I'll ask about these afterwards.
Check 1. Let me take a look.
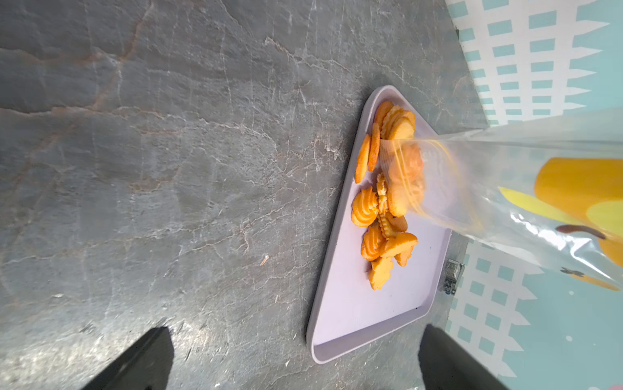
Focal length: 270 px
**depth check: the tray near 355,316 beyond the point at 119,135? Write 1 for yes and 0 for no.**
1

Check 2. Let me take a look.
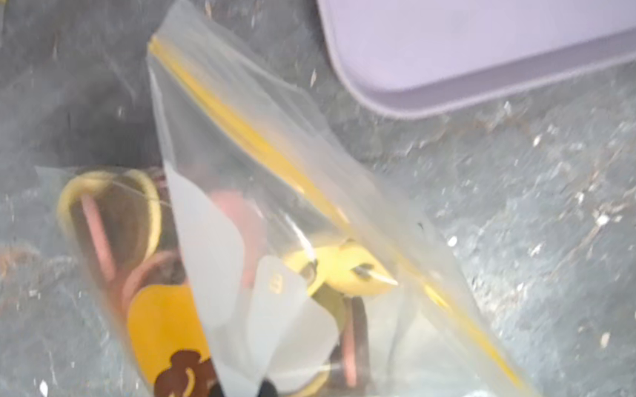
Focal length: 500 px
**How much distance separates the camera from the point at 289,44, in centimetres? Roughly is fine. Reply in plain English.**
The image puts the point at 289,44 at a depth of 21 centimetres.

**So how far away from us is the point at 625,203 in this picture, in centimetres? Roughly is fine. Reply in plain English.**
Measured from the camera, the point at 625,203 is 26 centimetres away.

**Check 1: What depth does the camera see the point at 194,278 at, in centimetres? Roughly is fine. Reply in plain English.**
The point at 194,278 sits 16 centimetres from the camera.

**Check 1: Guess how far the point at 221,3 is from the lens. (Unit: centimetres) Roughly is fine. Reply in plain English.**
The point at 221,3 has a depth from the camera of 14 centimetres.

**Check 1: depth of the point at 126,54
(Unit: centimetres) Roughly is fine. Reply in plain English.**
The point at 126,54 lies at roughly 12 centimetres from the camera.

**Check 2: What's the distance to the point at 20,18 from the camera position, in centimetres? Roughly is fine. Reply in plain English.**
The distance between the lens and the point at 20,18 is 18 centimetres.

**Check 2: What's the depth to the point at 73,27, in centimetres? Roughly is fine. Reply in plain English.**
The point at 73,27 lies at roughly 19 centimetres from the camera.

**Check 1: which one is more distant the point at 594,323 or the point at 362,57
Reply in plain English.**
Between the point at 594,323 and the point at 362,57, the more distant from the lens is the point at 594,323.

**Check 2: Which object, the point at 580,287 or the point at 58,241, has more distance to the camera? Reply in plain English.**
Of the pair the point at 580,287 and the point at 58,241, the one farther out is the point at 580,287.

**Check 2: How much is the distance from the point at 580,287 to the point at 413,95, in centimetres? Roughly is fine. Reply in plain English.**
The estimated distance from the point at 413,95 to the point at 580,287 is 12 centimetres.

